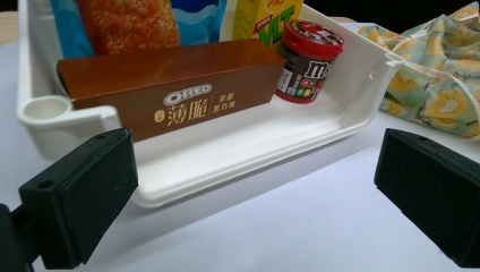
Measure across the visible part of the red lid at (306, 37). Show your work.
Real span ≈ 6.1 cm
Endpoints: (285, 30), (342, 49)
Span in the image = √((342 - 285)² + (49 - 30)²) = 60 px
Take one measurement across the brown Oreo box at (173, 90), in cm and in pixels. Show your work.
Real span ≈ 6.6 cm
Endpoints: (168, 49), (178, 128)
Span in the image = √((178 - 168)² + (128 - 49)²) = 80 px
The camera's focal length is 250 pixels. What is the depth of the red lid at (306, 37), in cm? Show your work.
Distance from the camera = focal length · real span / span in the image = 250 · 6.1 / 60 = 25.4 cm
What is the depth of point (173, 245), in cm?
15.0
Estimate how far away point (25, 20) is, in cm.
15.6
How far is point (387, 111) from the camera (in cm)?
31.2
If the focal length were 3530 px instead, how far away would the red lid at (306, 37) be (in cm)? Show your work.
Distance from the camera = focal length · real span / span in the image = 3530 · 6.1 / 60 = 358.9 cm
